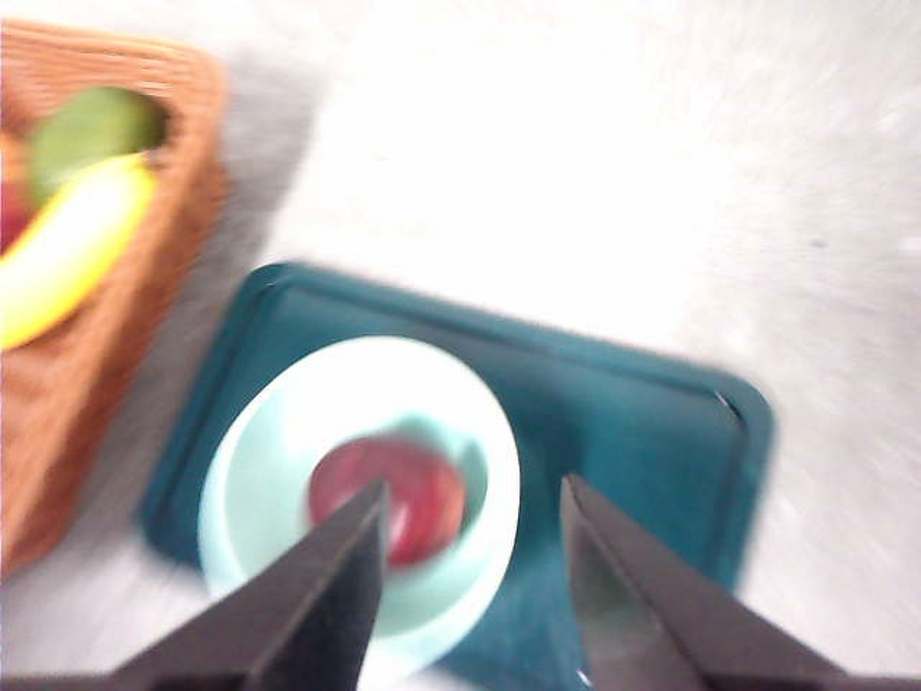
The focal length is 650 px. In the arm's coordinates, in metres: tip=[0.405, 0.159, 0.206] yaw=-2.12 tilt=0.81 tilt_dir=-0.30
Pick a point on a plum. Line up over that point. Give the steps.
Plum: at (426, 485)
Where the gripper would land: (568, 571)
Gap right in the picture ≈ -0.046 m
Gap up in the picture ≈ 0.027 m
Picture right, in the arm's axes = (cos(yaw), sin(yaw)) = (cos(-2.12), sin(-2.12)) = (-0.522, -0.853)
Picture up, in the arm's axes = (-sin(yaw), cos(yaw)) = (0.853, -0.522)
Move = gap right · picture right + gap up · picture up = -0.046 · (-0.522, -0.853) + 0.027 · (0.853, -0.522) = (0.047, 0.025) m
New position = tip + move = (0.405, 0.159) + (0.047, 0.025) = (0.452, 0.184) m
Distance to move = √(0.047² + 0.025²) = 0.053 m
Lined up before the move (within 0.02 m)? 0.053 ≥ 0.02, so no
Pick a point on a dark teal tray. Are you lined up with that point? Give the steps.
Dark teal tray: at (669, 435)
Where the gripper would land: (568, 571)
Gap right in the picture ≈ 0.047 m
Gap up in the picture ≈ 0.056 m
Picture right, in the arm's axes = (cos(yaw), sin(yaw)) = (cos(-2.12), sin(-2.12)) = (-0.522, -0.853)
Picture up, in the arm's axes = (-sin(yaw), cos(yaw)) = (0.853, -0.522)
Move = gap right · picture right + gap up · picture up = 0.047 · (-0.522, -0.853) + 0.056 · (0.853, -0.522) = (0.023, -0.069) m
New position = tip + move = (0.405, 0.159) + (0.023, -0.069) = (0.428, 0.090) m
Distance to move = √(0.023² + (-0.069)²) = 0.073 m
Lined up (within 0.02 m)? 0.073 ≥ 0.02, so no
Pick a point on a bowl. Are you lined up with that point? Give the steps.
Bowl: at (371, 385)
Where the gripper would land: (568, 571)
Gap right in the picture ≈ -0.077 m
Gap up in the picture ≈ 0.074 m
Picture right, in the arm's axes = (cos(yaw), sin(yaw)) = (cos(-2.12), sin(-2.12)) = (-0.522, -0.853)
Picture up, in the arm's axes = (-sin(yaw), cos(yaw)) = (0.853, -0.522)
Move = gap right · picture right + gap up · picture up = -0.077 · (-0.522, -0.853) + 0.074 · (0.853, -0.522) = (0.103, 0.027) m
New position = tip + move = (0.405, 0.159) + (0.103, 0.027) = (0.508, 0.186) m
Distance to move = √(0.103² + 0.027²) = 0.106 m
Lined up (within 0.02 m)? 0.106 ≥ 0.02, so no
